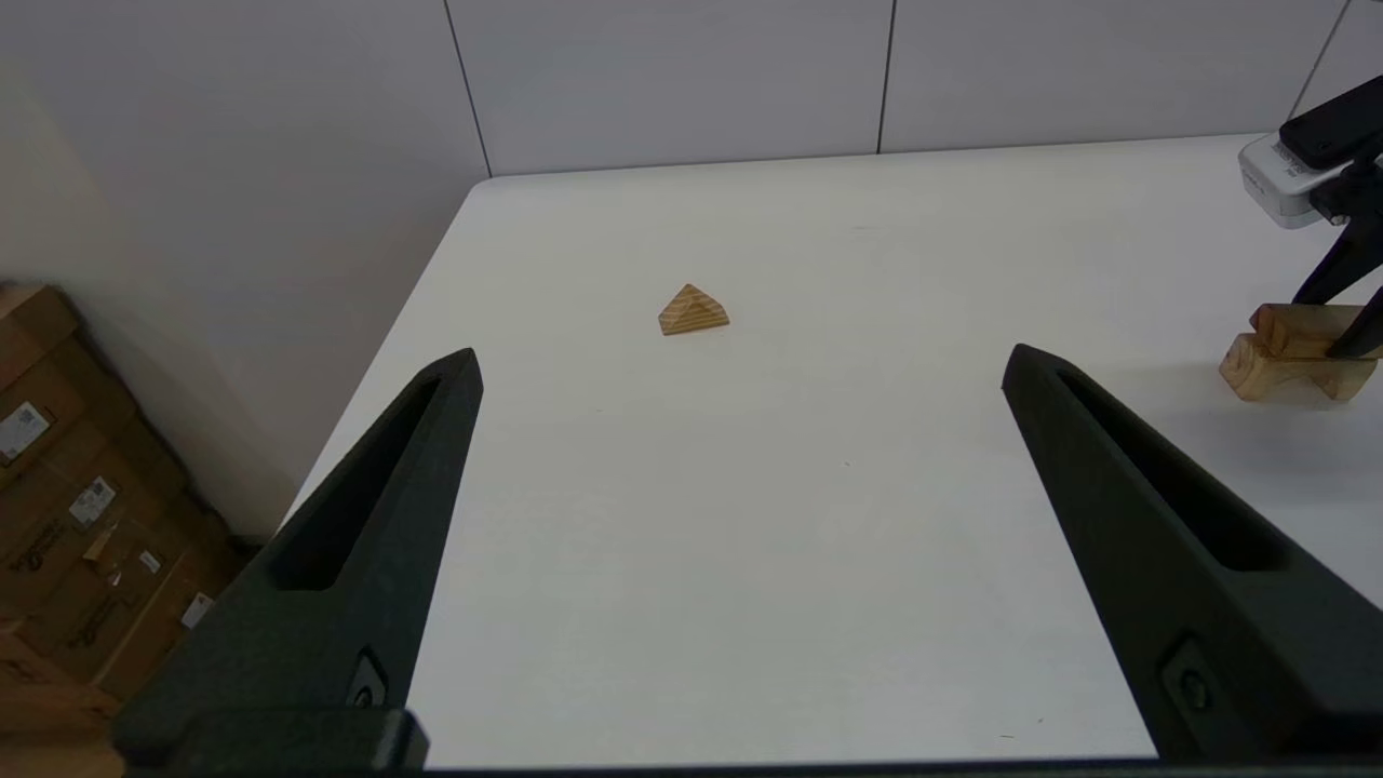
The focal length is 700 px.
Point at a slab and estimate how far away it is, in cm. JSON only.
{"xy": [1302, 326], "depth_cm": 38.2}
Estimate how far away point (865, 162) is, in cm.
69.6
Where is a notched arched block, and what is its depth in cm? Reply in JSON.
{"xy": [1254, 377], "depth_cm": 40.1}
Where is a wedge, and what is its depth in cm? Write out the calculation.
Location: (693, 311)
Endpoints: (659, 314), (718, 302)
Size in pixels = sqrt((718 - 659)^2 + (314 - 302)^2) = 60 px
True size: about 4.3 cm
Depth = focal length * true size / size in pixels = 700 * 4.3 / 60 = 50.2 cm
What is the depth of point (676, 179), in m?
0.687
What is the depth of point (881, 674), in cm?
30.2
